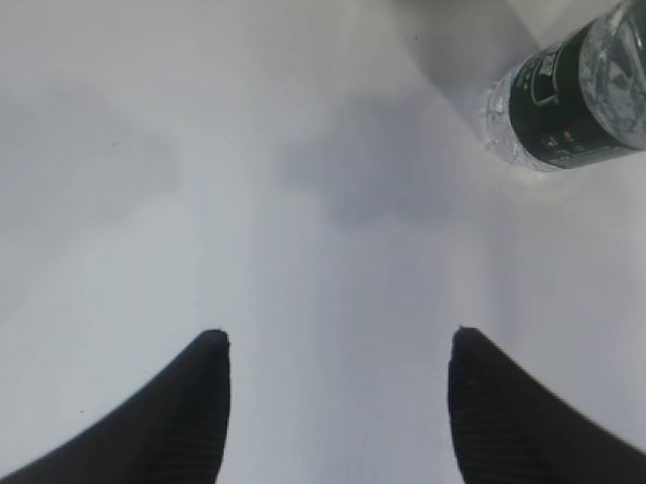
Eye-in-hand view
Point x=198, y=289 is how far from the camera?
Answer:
24.7 cm
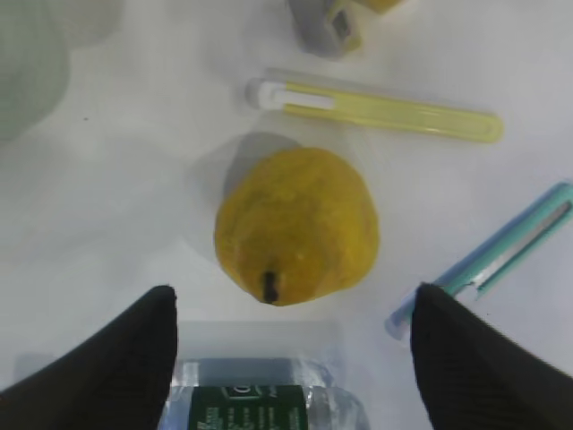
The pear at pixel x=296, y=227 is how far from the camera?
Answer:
15.6 cm
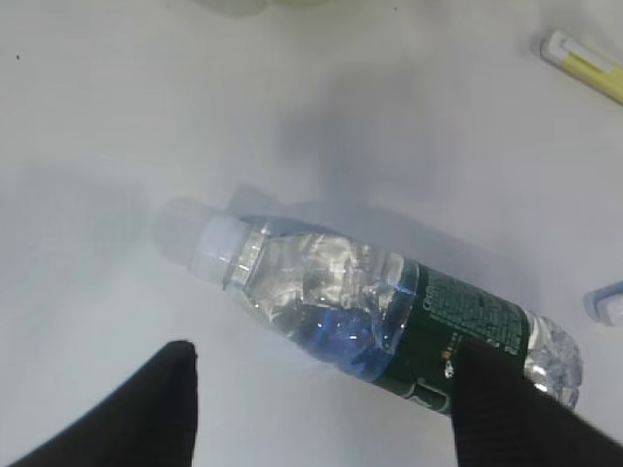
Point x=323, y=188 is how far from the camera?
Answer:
30.2 cm
